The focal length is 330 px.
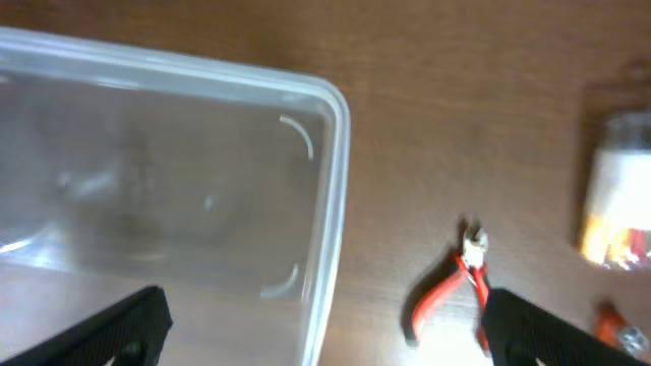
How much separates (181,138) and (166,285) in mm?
126

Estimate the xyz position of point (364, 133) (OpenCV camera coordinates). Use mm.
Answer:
(32, -37, 254)

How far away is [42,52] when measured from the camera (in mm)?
156

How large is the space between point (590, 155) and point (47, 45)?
1.149 ft

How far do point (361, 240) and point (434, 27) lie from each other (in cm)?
17.0

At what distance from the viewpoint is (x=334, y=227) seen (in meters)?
0.162

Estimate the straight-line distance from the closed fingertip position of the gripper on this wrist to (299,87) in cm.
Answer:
9.9

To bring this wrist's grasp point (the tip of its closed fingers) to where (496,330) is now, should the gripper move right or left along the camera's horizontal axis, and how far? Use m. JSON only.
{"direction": "right", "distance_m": 0.047}

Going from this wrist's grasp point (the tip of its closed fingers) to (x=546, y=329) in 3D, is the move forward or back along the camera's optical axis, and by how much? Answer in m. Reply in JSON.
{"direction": "back", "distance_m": 0.026}

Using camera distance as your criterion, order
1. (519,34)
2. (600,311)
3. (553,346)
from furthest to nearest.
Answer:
(600,311)
(519,34)
(553,346)

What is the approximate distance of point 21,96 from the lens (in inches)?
10.22

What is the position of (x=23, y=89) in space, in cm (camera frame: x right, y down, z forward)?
(-23.6, -7.3, 25.9)

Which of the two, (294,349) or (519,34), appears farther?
(294,349)

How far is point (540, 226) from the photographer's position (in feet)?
0.850

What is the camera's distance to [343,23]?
242mm

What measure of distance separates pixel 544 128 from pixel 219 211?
0.261 m

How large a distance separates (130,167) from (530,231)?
1.064 ft

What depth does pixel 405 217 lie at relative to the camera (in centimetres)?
26.2

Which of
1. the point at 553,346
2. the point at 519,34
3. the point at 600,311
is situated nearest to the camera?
the point at 553,346

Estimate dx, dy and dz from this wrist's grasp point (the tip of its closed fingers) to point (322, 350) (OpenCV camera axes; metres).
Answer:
(0.000, 0.111, 0.189)

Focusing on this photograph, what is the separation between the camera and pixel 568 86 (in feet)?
0.795

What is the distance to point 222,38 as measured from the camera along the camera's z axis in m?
0.247

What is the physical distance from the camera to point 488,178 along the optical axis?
255mm

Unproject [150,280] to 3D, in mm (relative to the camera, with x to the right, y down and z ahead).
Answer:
(-147, 84, 280)

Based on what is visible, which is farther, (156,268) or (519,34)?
(156,268)

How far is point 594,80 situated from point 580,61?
18 mm

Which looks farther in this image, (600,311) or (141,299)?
(600,311)
